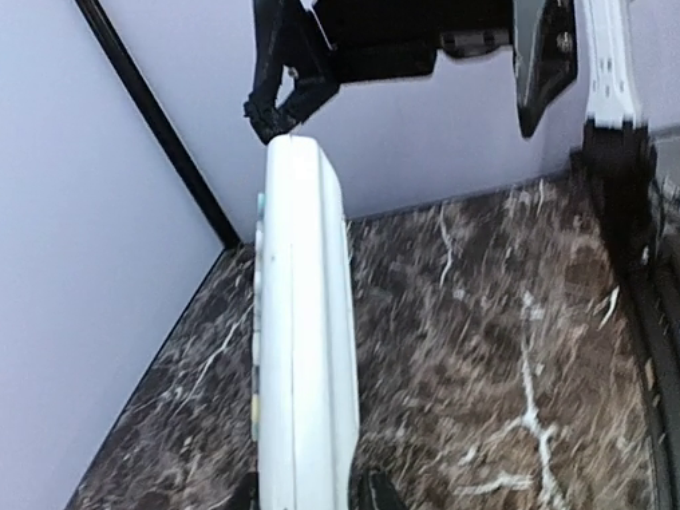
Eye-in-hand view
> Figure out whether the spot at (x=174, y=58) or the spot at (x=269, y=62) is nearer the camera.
The spot at (x=269, y=62)
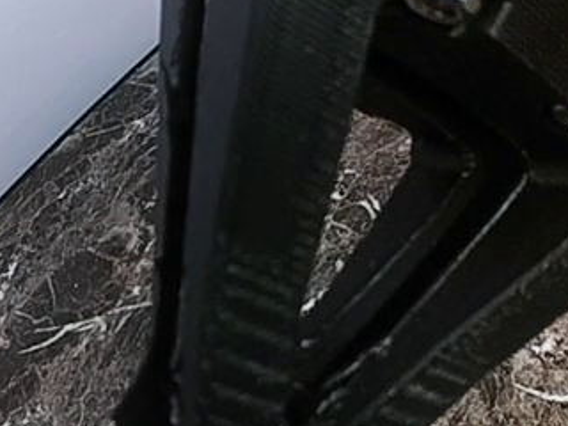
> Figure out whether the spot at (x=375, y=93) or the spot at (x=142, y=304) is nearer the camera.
The spot at (x=375, y=93)
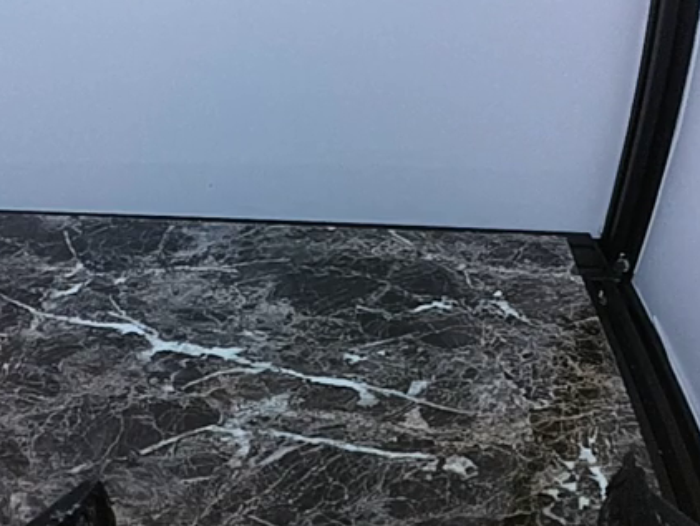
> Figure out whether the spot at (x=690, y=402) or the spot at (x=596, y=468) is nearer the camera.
The spot at (x=596, y=468)
